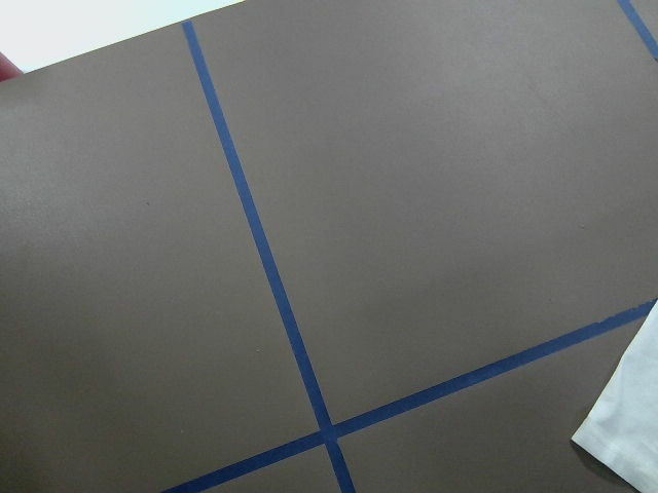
### Could you check if the spot at (x=465, y=439) is closer to the camera than 30in? (yes/no)
yes

### What's the distance from my viewpoint to the spot at (x=349, y=101) in inches? Leave out the unit.
17.2

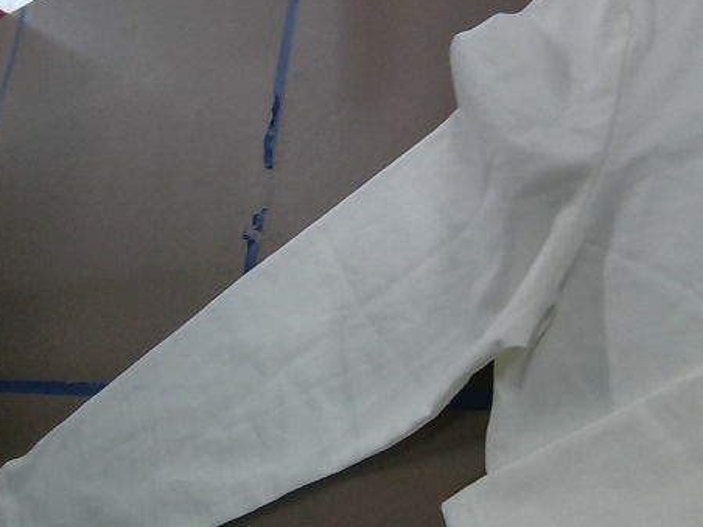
### Could you check if the spot at (x=304, y=218) is closer to the camera than 10in? (yes/no)
no

### What's the distance from my viewpoint to the spot at (x=276, y=188) in inches? Leave out the unit.
18.1

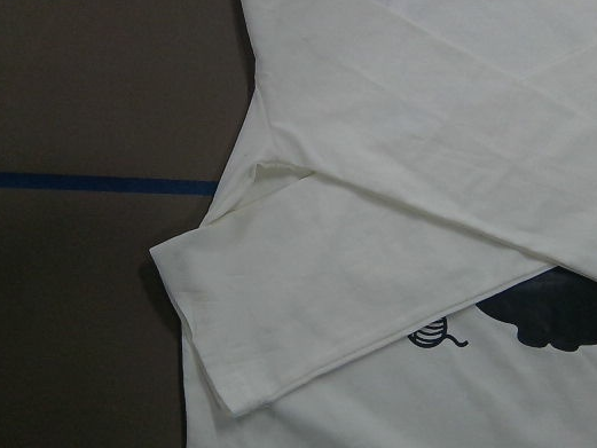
### Could you check if the spot at (x=288, y=28) is closer to the camera than 7in? (yes/no)
no

### What's the distance from my viewpoint to the spot at (x=321, y=180) in inches? Leave out the unit.
14.6

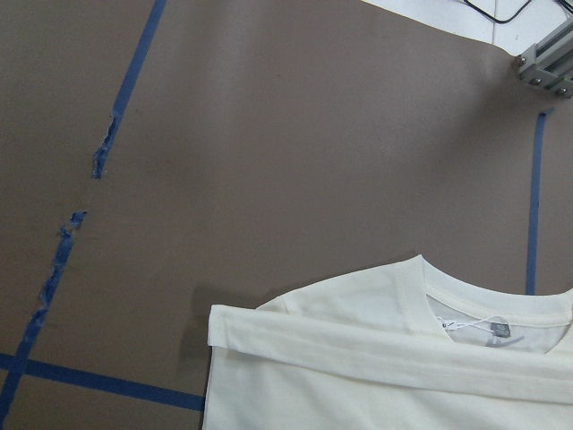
### Could you check if the spot at (x=160, y=182) is closer to the camera than 7.6in? (yes/no)
no

### What's the distance from my viewpoint to the spot at (x=112, y=102) in inches? Leave out the unit.
13.6

